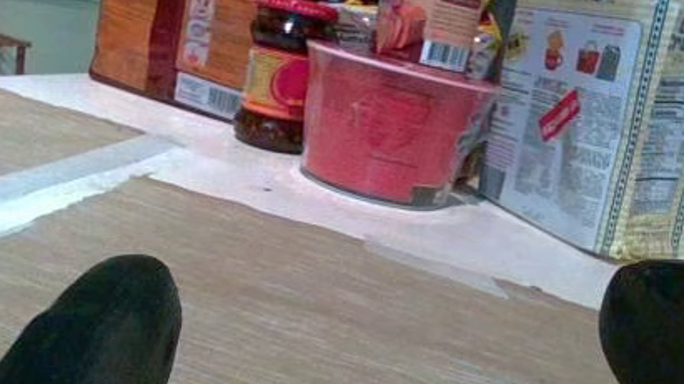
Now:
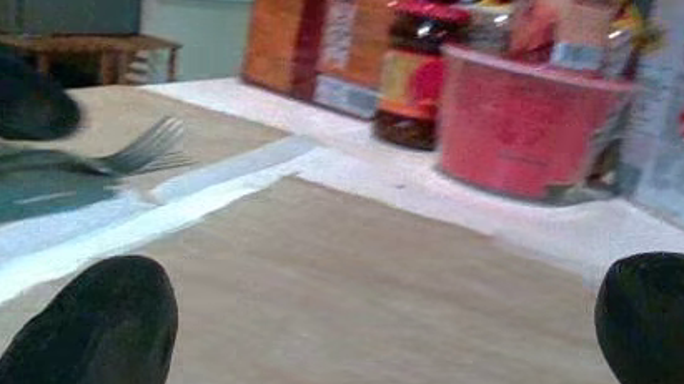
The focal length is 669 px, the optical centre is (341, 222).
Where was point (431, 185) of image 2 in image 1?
[298, 188]
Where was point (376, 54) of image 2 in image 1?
[239, 51]
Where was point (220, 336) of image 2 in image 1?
hidden
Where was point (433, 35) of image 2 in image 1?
[299, 32]
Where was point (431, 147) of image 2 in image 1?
[298, 149]
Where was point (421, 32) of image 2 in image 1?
[286, 28]
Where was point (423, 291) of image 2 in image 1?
[289, 301]
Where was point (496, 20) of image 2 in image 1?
[363, 19]
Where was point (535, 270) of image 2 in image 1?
[407, 274]
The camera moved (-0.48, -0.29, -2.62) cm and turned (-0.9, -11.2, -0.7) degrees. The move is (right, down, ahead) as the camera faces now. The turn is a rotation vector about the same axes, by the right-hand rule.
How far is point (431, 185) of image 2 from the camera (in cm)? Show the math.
Same point in image 1: (298, 188)
Lens distortion: small
Without the rotation = (298, 188) rotated by (0.9, 11.2, 0.7) degrees = (430, 177)
Disparity in y = 177 − 185 = -8 px, too small to triangulate
Depth ≈ 42.8 cm
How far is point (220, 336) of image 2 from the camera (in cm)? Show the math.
Same point in image 1: hidden, so can't triangulate
Depth ≈ 20.6 cm
